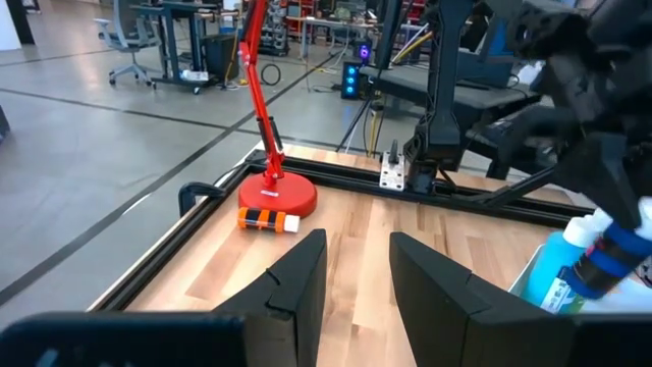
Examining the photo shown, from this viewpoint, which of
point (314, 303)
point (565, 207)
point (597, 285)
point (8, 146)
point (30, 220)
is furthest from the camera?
point (8, 146)

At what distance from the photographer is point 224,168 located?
2417mm

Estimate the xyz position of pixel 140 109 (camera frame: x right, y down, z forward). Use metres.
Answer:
(-1.865, -0.760, 3.234)

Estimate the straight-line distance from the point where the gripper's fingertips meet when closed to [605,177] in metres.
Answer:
0.27

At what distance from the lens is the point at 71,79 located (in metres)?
3.75

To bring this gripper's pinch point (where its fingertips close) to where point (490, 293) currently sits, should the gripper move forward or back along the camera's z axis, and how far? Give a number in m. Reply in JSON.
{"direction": "back", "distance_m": 0.044}

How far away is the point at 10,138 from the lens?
2467mm

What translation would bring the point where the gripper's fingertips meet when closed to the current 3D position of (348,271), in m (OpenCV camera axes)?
(0.020, 0.107, 0.380)

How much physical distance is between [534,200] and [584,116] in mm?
454

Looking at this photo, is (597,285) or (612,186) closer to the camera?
(612,186)

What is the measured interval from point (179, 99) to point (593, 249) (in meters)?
3.96

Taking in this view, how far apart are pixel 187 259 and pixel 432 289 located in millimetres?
472

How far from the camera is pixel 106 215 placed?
6.001 feet

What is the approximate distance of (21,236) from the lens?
5.356ft

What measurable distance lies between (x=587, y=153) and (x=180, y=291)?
46.8 centimetres

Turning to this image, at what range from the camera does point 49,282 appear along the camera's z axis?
1413 mm

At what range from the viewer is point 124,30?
3455 millimetres

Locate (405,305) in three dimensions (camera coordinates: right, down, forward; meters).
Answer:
(0.021, 0.032, 0.090)

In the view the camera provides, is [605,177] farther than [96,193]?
No

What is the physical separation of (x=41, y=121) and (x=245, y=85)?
2210 mm

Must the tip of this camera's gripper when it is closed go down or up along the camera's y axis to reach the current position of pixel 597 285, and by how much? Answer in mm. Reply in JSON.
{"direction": "down", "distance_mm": 77}

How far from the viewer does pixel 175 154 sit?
2.53m

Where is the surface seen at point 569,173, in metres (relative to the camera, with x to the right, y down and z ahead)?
(0.216, -0.011, 0.293)

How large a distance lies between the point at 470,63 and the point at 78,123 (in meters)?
3.15

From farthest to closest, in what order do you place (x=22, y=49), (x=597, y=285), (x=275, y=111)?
(x=22, y=49) > (x=275, y=111) > (x=597, y=285)

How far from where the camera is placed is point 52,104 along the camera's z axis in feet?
10.19

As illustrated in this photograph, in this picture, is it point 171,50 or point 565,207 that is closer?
point 565,207
